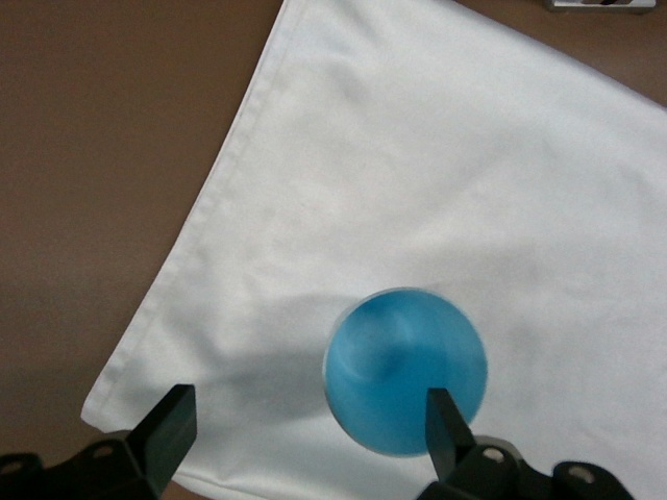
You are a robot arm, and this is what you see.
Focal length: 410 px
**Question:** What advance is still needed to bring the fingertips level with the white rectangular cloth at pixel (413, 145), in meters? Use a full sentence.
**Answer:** The remaining forward travel before the fingers are even with the white rectangular cloth at pixel (413, 145) is 0.120 m.

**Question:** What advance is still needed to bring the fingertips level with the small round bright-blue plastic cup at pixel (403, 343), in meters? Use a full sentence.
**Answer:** The remaining forward travel before the fingers are even with the small round bright-blue plastic cup at pixel (403, 343) is 0.089 m.

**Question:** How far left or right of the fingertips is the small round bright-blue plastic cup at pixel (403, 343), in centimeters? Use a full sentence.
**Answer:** The side offset from the fingertips to the small round bright-blue plastic cup at pixel (403, 343) works out to 5.2 cm right.

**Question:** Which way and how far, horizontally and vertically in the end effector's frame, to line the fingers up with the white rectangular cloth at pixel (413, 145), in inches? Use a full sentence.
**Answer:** To center the white rectangular cloth at pixel (413, 145) on the tool axis, the gripper moves 2.4 in right and 5.0 in up.

